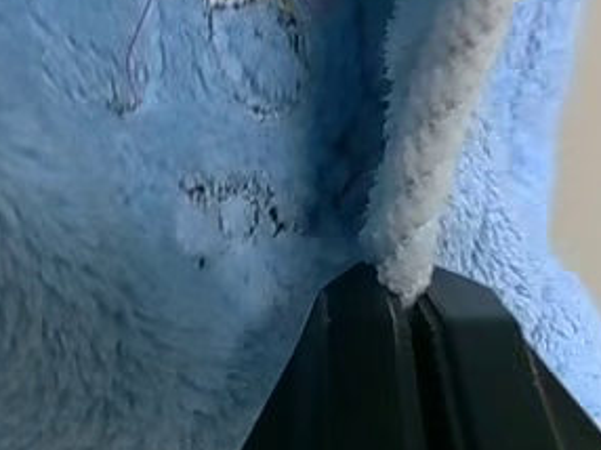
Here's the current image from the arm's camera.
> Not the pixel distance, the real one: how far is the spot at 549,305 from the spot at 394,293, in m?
0.052m
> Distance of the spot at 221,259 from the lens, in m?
0.097m
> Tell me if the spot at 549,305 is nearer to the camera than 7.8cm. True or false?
false
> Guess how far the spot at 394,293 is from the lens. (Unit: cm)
8.0cm
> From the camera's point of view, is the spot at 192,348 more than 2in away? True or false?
true
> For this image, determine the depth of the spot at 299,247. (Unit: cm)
10.4cm
